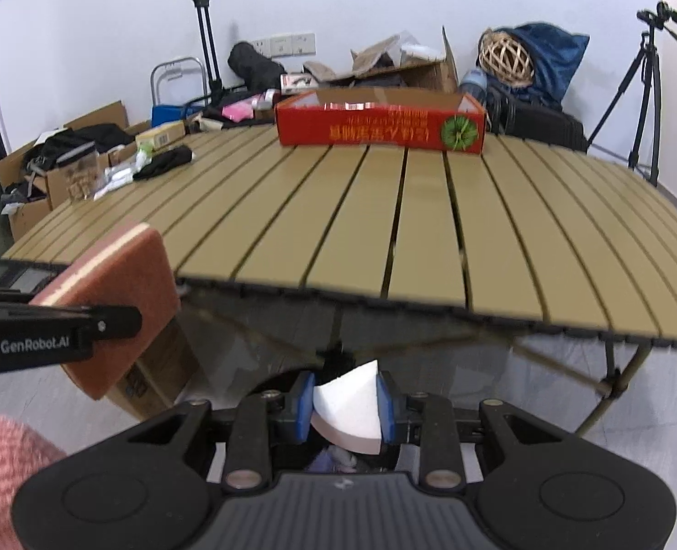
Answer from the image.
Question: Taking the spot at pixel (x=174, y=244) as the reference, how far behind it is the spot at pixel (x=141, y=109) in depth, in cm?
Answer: 96.1 cm.

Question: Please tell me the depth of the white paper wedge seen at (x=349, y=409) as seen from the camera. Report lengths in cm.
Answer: 11.9 cm.

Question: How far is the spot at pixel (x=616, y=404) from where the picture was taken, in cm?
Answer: 58.7 cm.

